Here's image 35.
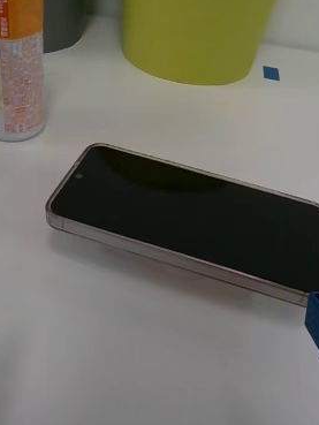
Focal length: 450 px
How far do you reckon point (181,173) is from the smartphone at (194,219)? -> About 43 millimetres.
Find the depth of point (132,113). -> About 423 millimetres.
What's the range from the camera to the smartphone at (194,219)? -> About 267 millimetres.
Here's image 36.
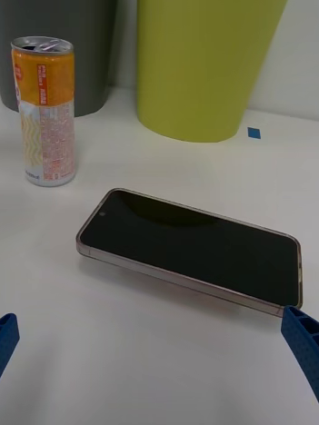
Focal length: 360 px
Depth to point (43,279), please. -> About 270 millimetres.
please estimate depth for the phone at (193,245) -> About 267 millimetres.
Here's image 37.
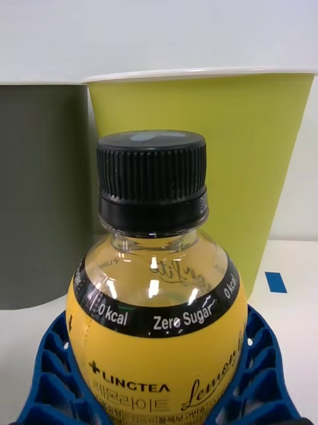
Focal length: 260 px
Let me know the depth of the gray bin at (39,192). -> About 245 millimetres.
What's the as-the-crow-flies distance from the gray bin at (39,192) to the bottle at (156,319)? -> About 205 millimetres.
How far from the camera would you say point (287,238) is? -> About 413 millimetres.
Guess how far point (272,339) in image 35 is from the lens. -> About 260 millimetres.
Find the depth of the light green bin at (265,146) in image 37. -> About 189 millimetres.
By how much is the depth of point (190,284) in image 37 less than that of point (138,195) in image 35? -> 189 millimetres.
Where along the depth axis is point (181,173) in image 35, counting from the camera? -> About 298 millimetres.
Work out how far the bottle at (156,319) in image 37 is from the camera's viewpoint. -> About 80 millimetres.
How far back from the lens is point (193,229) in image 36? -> About 283 millimetres.
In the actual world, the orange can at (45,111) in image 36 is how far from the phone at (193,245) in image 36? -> About 176 millimetres.
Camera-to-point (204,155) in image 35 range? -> About 389 millimetres.
